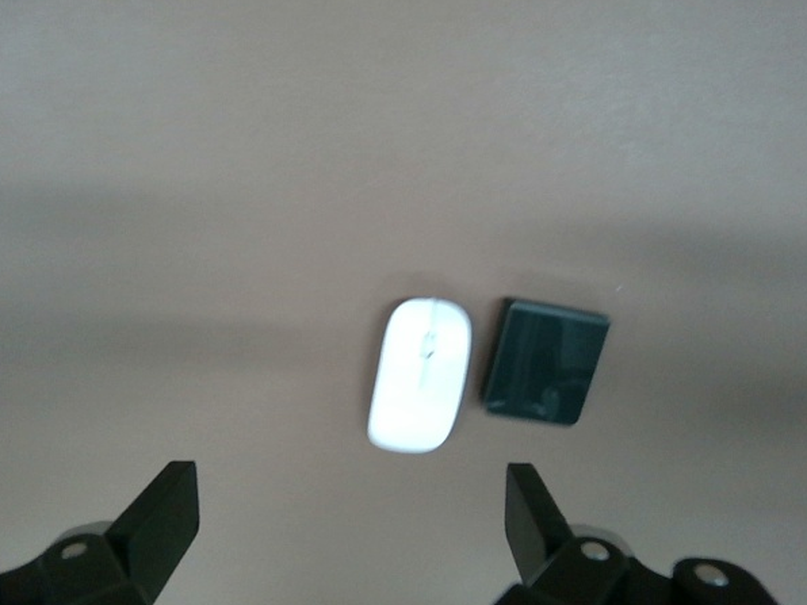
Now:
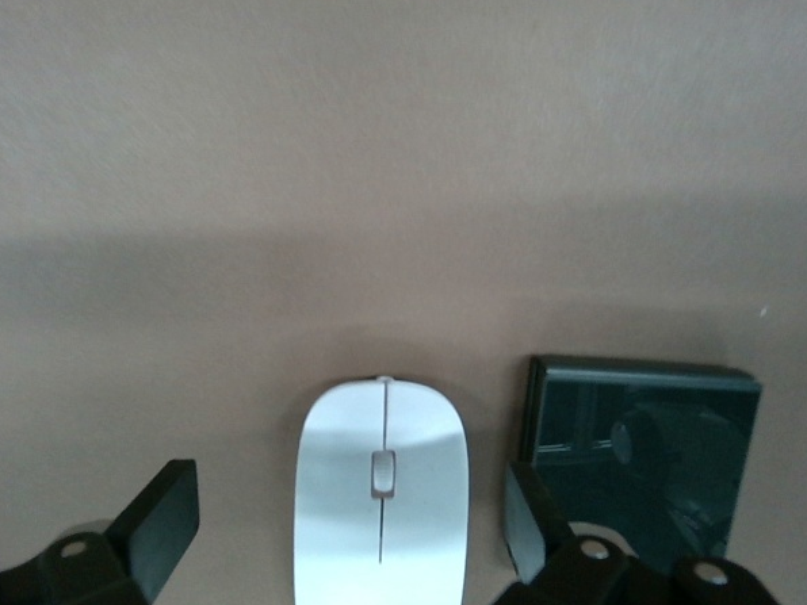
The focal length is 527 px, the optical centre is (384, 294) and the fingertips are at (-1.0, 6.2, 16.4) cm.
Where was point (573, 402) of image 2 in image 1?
[522, 326]
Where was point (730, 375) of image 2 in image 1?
[597, 316]
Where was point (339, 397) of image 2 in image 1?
[410, 305]
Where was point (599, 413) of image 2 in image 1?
[532, 338]
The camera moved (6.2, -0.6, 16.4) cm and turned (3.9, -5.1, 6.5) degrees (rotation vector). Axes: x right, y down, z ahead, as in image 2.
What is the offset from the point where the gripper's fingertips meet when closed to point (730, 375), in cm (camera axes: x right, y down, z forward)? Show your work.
Same point in image 1: (597, 316)
Lens distortion: small
Corrected for the turn = (597, 316) rotated by (-3.9, 5.1, -6.5) degrees = (658, 326)
Shift in x = 658 - 730 = -72 px
Pixels from centre = 658 - 384 = 274 px
Depth = (focal length × move right - pixels from centre × move ahead) / shift = (527 × 6.2 - 274 × 16.4) / (-72) = (3267.4 - 4493.6) / (-72) = -1226.2 / (-72) = 17.0 cm
Right of the camera = (x - centre x) × depth / focal length = (730 - 384) × 17.0 / 527 = 11.2 cm
Down from the camera = (y - centre y) × depth / focal length = (375 - 294) × 17.0 / 527 = 2.6 cm
From the fingertips = (right, down, depth) - fingertips = (11.2, 2.6, 17.0) - (-1.0, 6.2, 16.4) = (12.2, -3.6, 0.6) cm
Would the fingertips close on that exact spot? no
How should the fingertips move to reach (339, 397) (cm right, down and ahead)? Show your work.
Same point in image 1: (410, 305)
Lens distortion: small
Corrected for the turn = (410, 305) rotated by (-3.9, 5.1, -6.5) degrees = (461, 335)
Shift in x = 461 - 339 = 122 px
Pixels from centre = 461 - 384 = 77 px
Depth = (focal length × move right - pixels from centre × move ahead) / shift = (527 × 6.2 - 77 × 16.4) / 122 = (3267.4 - 1262.8) / 122 = 2004.6 / 122 = 16.4 cm
Right of the camera = (x - centre x) × depth / focal length = (339 - 384) × 16.4 / 527 = -1.4 cm
Down from the camera = (y - centre y) × depth / focal length = (397 - 294) × 16.4 / 527 = 3.2 cm
From the fingertips = (right, down, depth) - fingertips = (-1.4, 3.2, 16.4) - (-1.0, 6.2, 16.4) = (-0.4, -3.0, 0.0) cm
Would the fingertips close on that exact spot? no
